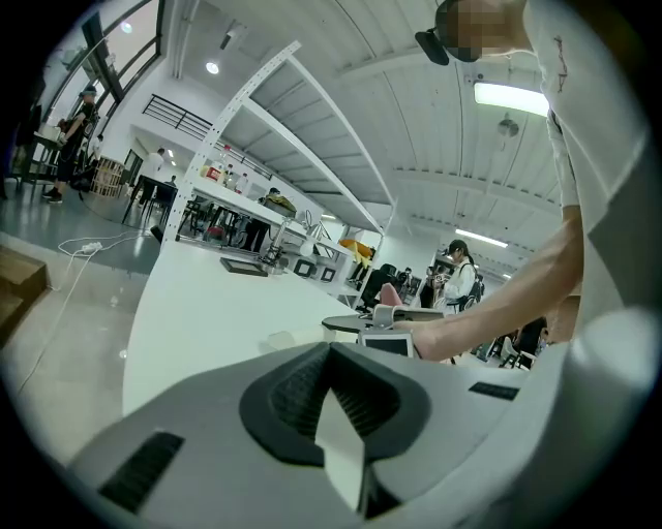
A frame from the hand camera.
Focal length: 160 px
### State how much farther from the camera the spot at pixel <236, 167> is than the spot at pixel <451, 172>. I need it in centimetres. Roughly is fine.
229

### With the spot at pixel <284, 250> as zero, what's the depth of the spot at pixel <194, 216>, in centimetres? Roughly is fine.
126

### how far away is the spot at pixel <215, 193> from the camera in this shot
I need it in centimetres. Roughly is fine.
51

